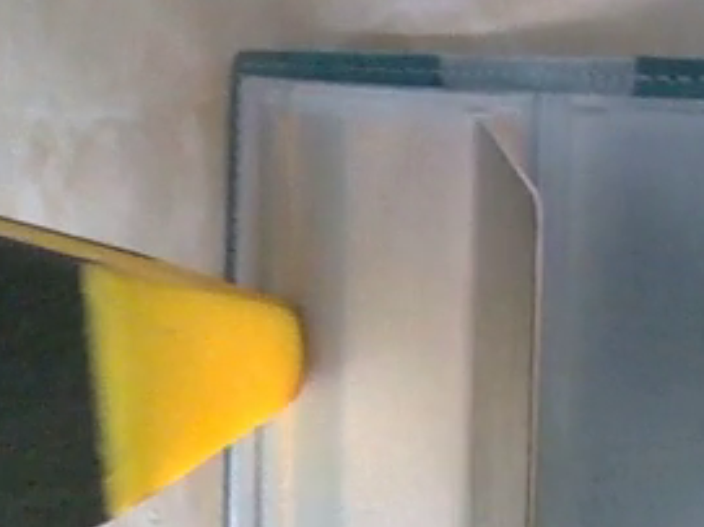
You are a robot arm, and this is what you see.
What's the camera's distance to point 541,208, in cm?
The depth is 13.6 centimetres.
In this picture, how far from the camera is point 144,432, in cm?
Its depth is about 15.0 centimetres.
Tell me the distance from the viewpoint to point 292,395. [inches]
Point 292,395 sits about 6.8 inches away.
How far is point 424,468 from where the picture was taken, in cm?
Around 15.8 centimetres.
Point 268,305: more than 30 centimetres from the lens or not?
No.
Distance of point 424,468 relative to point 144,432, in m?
Roughly 0.041 metres in a straight line.
